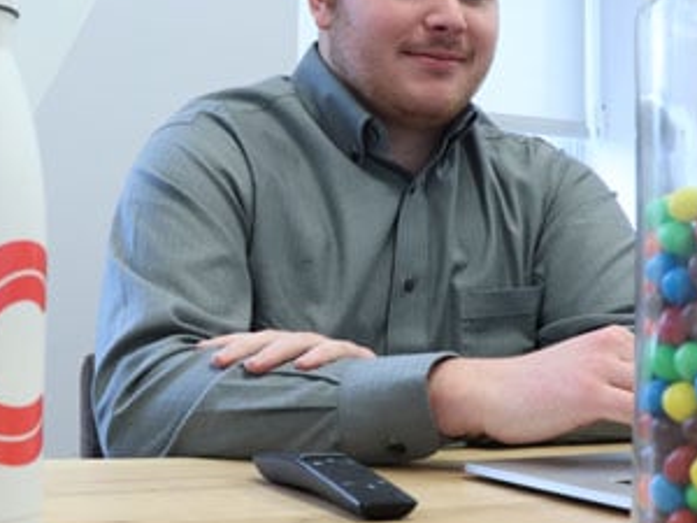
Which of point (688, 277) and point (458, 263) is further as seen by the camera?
point (458, 263)

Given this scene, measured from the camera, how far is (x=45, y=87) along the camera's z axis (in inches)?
76.7

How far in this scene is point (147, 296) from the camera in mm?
1219

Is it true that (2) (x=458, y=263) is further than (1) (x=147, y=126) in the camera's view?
No

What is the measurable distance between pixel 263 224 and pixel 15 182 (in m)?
1.01

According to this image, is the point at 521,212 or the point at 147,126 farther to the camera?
the point at 147,126

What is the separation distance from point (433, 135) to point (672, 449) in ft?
3.87

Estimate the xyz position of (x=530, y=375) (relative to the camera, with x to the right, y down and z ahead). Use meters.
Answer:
(0.16, 0.10, 1.04)

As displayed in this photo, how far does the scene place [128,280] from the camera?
1.26m

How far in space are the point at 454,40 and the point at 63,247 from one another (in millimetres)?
739

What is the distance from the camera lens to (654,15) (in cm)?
57

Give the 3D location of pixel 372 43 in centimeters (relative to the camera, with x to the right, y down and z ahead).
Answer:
(3, -29, 162)

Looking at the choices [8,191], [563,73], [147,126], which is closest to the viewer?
[8,191]

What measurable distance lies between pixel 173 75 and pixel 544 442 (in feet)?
3.81

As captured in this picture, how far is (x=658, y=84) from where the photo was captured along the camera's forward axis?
0.57 meters

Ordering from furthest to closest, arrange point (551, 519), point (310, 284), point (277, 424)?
point (310, 284) → point (277, 424) → point (551, 519)

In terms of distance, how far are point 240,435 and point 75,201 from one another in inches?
41.6

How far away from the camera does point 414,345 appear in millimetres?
1537

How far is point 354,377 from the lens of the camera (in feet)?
3.35

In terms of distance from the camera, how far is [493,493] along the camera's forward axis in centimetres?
79

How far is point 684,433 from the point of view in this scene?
510mm

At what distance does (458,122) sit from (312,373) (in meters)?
0.68

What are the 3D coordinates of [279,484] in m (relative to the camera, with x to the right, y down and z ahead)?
(-0.05, 0.15, 0.80)
